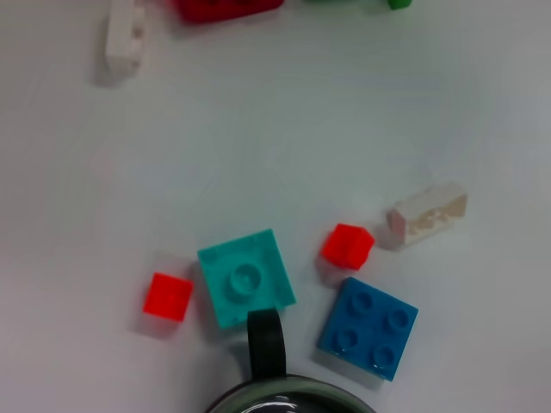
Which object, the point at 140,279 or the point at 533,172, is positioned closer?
the point at 140,279

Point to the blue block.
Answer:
(368,327)

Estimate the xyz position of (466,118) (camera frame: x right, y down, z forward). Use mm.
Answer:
(91, -43, 246)

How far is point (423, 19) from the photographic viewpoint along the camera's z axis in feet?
0.834

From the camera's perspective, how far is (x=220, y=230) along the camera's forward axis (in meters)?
0.217

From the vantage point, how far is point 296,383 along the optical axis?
180 millimetres

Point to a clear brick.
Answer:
[428,212]

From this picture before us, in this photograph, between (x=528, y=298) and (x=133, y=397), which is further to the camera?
(x=528, y=298)

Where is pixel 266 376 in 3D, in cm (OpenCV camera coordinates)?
(-0.1, 5.8, 18.5)

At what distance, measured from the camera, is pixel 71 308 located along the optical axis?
0.202m

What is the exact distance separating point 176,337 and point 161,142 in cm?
8.1

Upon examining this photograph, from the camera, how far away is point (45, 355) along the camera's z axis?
197mm

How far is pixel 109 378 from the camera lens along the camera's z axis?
0.199 meters

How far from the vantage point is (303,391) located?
18.1cm

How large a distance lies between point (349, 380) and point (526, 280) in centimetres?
9.1

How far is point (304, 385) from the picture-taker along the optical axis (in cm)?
18.0

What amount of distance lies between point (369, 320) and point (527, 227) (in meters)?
0.089

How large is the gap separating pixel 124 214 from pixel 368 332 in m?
0.108

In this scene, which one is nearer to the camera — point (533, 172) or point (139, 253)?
point (139, 253)
